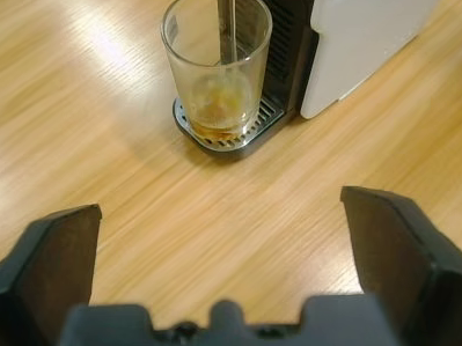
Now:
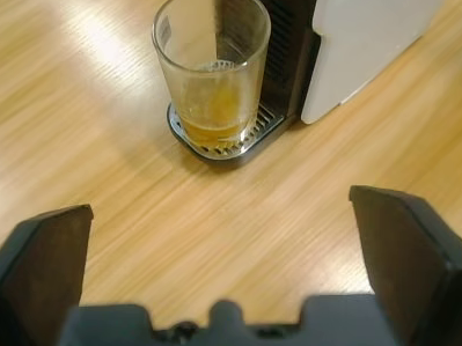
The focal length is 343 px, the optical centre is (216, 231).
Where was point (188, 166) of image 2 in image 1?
[192, 157]
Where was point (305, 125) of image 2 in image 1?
[304, 120]
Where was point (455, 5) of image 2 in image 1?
[450, 6]
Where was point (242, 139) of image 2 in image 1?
[244, 132]
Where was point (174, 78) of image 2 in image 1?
[181, 72]
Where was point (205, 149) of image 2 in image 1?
[209, 142]
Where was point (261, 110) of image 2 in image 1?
[262, 105]
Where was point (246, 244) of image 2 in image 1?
[247, 232]
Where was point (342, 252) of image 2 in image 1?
[339, 240]
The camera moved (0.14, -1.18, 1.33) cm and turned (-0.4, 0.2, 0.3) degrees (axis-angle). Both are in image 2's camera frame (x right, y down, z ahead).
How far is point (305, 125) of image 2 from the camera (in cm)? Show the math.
Match in image 1: (304, 120)
Lens distortion: small
Without the rotation = (304, 120) rotated by (0.4, -0.2, -0.3) degrees = (302, 117)
Disparity in y = 117 − 125 = -8 px, too small to triangulate
Depth by eye ≈ 30.7 cm
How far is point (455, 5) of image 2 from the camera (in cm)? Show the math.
Match in image 1: (450, 6)
Lens distortion: small
Without the rotation = (450, 6) rotated by (0.4, -0.2, -0.3) degrees = (448, 2)
Disparity in x = 448 − 455 = -7 px, too small to triangulate
Depth by eye ≈ 34.7 cm
